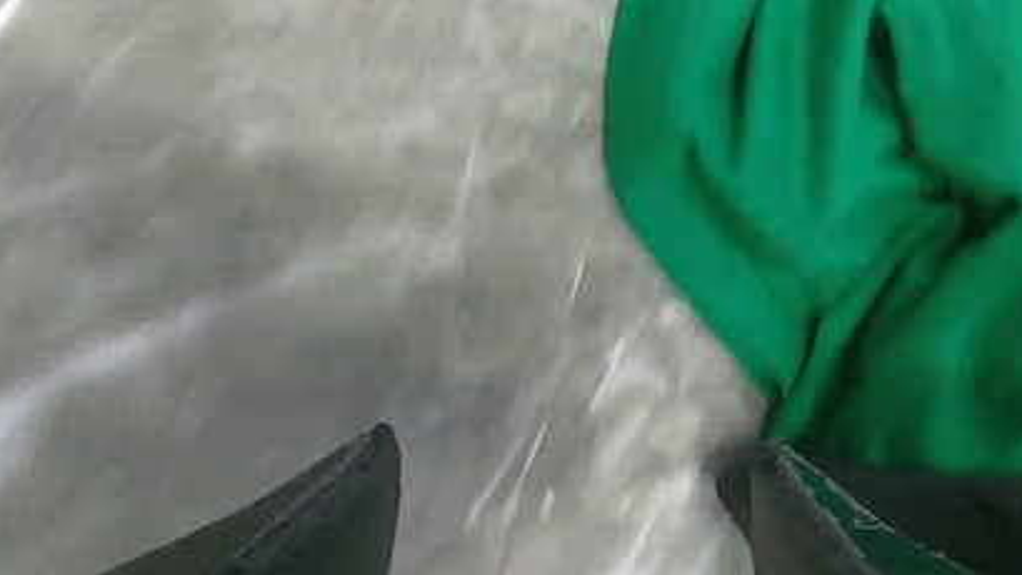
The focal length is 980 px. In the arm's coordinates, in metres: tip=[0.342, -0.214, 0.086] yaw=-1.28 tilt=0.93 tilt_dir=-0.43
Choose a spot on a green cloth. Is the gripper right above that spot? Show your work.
Green cloth: pixel (1010, 118)
Spot straight below the gripper: (356, 368)
Offset right in the picture ≈ 0.143 m
Offset up in the picture ≈ 0.052 m
Picture right, in the arm's axes = (cos(yaw), sin(yaw)) = (cos(-1.28), sin(-1.28)) = (0.287, -0.958)
Picture up, in the arm's axes = (-sin(yaw), cos(yaw)) = (0.958, 0.287)
Move = offset right * picture right + offset up * picture up = 0.143 * (0.287, -0.958) + 0.052 * (0.958, 0.287) = (0.091, -0.122) m
New position = tip + move = (0.342, -0.214) + (0.091, -0.122) = (0.433, -0.336) m
Length of the move = sqrt(0.091^2 + (-0.122)^2) = 0.152 m
Lined up (within 0.02 m)? 0.152 >= 0.02, so no
